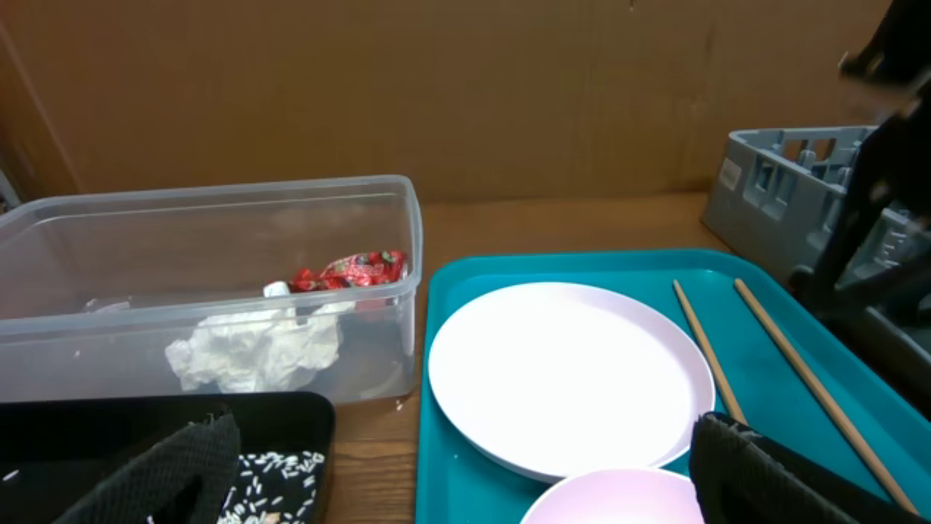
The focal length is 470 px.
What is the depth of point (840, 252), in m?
0.210
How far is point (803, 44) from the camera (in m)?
0.542
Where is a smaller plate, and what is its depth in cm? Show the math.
Location: (573, 384)
Opposite edges: (435, 398), (703, 359)
Size in the image = √((703 − 435)² + (398 − 359)²) = 271 px
Physical size ≈ 18.3 cm
Depth = focal length × physical size / size in the image = 470 × 18.3 / 271 = 31.7 cm
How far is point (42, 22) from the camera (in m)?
0.506
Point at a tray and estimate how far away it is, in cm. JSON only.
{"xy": [470, 492], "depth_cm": 26.4}
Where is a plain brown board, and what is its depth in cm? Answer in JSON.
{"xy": [505, 99], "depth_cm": 55.7}
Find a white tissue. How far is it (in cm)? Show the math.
Location: (250, 351)
Opposite edges: (169, 361), (338, 344)
Size in the image = √((338 − 169)² + (361 − 344)²) = 170 px
Physical size ≈ 9.7 cm
Depth = focal length × physical size / size in the image = 470 × 9.7 / 170 = 26.8 cm
